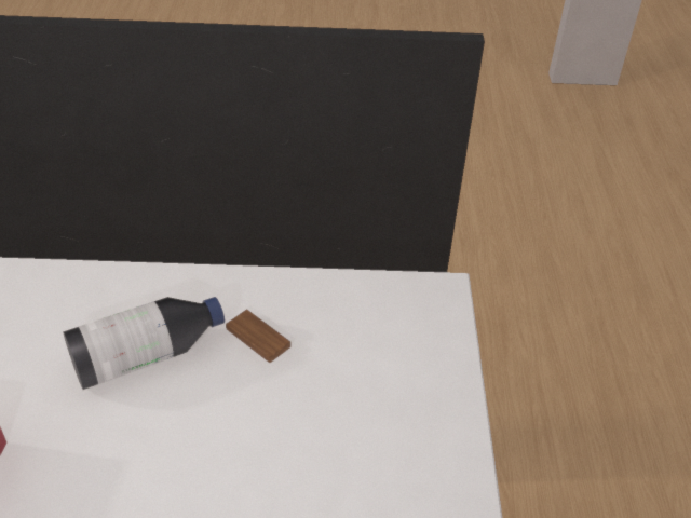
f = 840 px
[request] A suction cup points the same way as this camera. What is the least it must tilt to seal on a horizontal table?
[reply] 47 degrees
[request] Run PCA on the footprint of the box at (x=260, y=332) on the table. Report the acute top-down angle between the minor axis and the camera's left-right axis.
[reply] 49 degrees
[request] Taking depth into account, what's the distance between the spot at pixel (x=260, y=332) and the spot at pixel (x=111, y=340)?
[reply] 15.6 centimeters
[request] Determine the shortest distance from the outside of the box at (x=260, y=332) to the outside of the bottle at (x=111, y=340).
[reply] 0.7 centimeters
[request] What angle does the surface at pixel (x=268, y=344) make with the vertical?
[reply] 90 degrees
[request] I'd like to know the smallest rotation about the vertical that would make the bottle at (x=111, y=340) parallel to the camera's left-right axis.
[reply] 28 degrees
